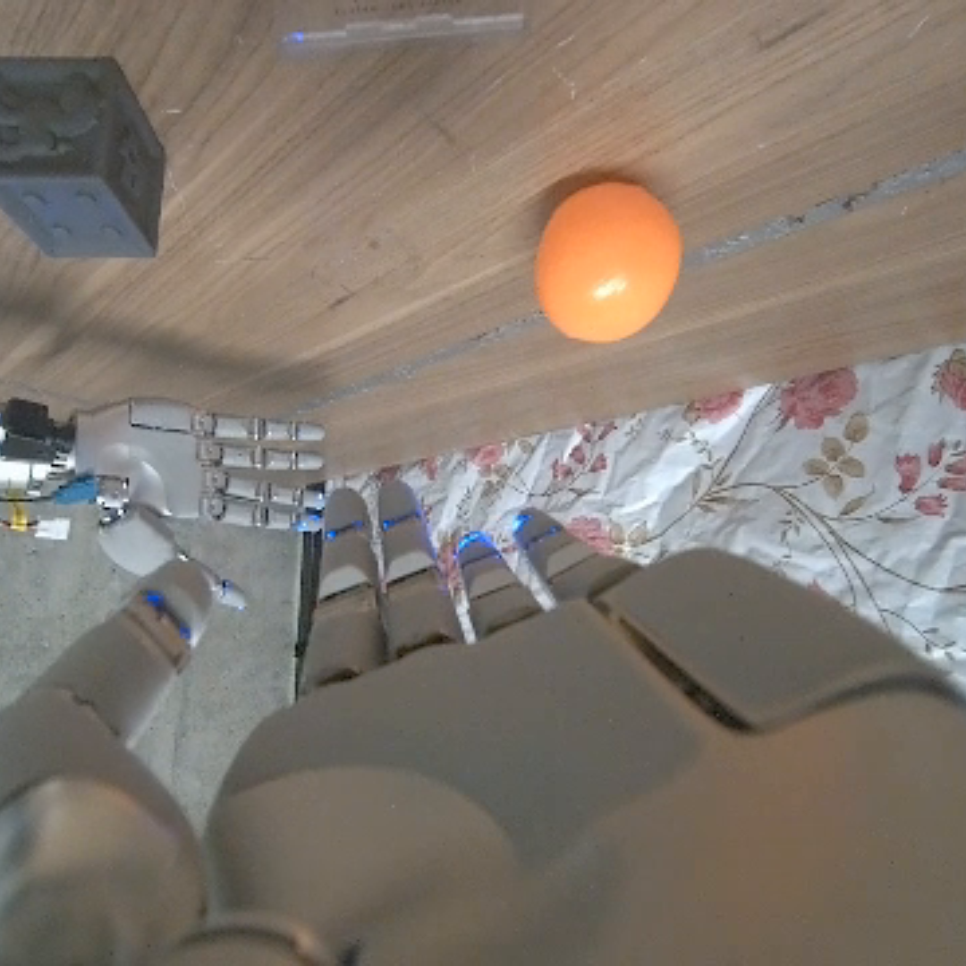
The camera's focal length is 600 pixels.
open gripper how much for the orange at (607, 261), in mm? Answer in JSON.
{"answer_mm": 72}
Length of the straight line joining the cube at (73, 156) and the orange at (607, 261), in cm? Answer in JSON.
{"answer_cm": 24}
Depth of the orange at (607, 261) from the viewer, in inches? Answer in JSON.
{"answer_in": 12}
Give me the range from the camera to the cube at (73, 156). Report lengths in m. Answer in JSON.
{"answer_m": 0.25}
